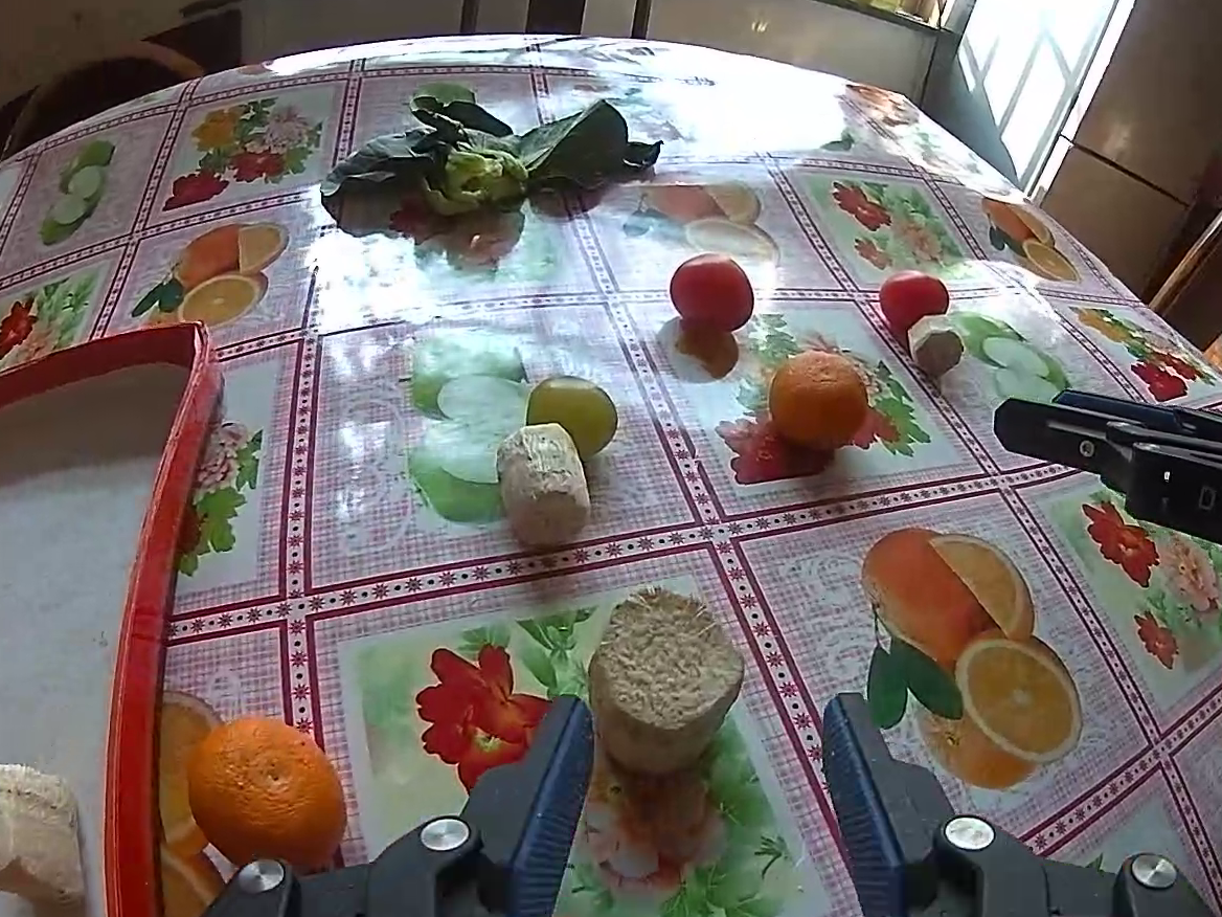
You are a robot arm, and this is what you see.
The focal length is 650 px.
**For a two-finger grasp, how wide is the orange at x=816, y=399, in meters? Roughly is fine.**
Approx. 0.03 m.

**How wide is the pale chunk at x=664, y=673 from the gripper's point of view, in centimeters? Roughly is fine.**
Approx. 3 cm.

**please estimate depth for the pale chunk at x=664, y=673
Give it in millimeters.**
Approx. 134 mm.

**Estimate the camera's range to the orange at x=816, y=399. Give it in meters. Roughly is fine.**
Approx. 0.20 m.

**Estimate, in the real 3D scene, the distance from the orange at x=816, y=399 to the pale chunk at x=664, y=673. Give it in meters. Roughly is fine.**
Approx. 0.11 m.

